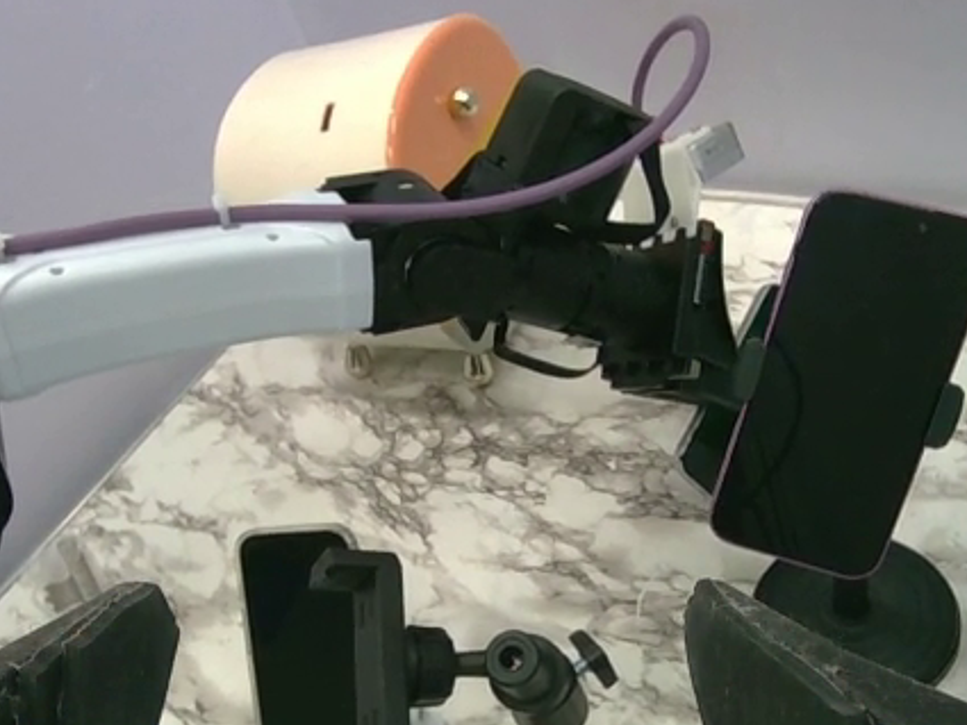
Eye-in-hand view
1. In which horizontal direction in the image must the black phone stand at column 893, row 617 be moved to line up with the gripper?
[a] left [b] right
[a] left
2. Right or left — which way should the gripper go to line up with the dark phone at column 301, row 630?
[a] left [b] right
[a] left
